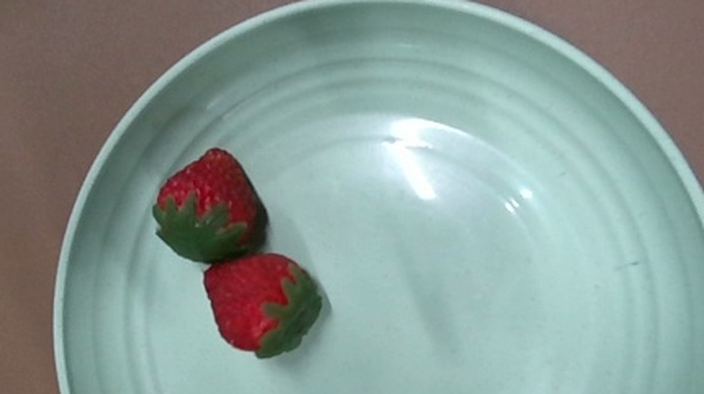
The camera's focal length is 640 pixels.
narrower than 2 cm, the strawberry at [264, 299]?
Answer: nope
Depth of the pale mint-green plate at [505, 231] from the viewer?
Answer: roughly 19.6 cm
Let me know the depth of the strawberry at [264, 299].
Answer: roughly 18.3 cm
